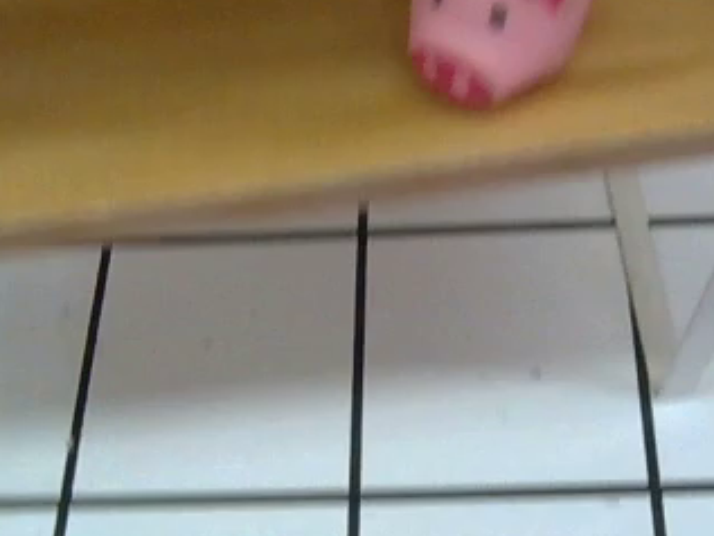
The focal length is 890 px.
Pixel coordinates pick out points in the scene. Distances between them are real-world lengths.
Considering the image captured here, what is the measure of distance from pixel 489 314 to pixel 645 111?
167 mm

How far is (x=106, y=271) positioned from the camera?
352 mm

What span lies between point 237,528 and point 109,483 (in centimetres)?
4.9

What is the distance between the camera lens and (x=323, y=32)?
178mm

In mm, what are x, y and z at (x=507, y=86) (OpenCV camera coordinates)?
(27, -32, 156)

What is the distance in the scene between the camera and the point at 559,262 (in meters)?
0.325

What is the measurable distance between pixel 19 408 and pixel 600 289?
0.702ft

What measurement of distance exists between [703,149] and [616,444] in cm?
15.6

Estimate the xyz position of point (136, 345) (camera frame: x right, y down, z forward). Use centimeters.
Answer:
(-8.0, 2.9, 33.6)

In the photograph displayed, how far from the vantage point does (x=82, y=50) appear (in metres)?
0.185

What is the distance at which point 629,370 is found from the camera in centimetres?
30.3

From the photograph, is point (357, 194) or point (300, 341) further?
point (300, 341)

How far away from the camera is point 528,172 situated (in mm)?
164

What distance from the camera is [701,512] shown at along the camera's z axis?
0.914 feet

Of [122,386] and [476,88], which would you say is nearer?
[476,88]

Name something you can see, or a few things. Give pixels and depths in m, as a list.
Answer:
- shelf (66, 70): 0.184 m

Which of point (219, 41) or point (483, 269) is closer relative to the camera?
point (219, 41)

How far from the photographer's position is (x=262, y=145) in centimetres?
16.9
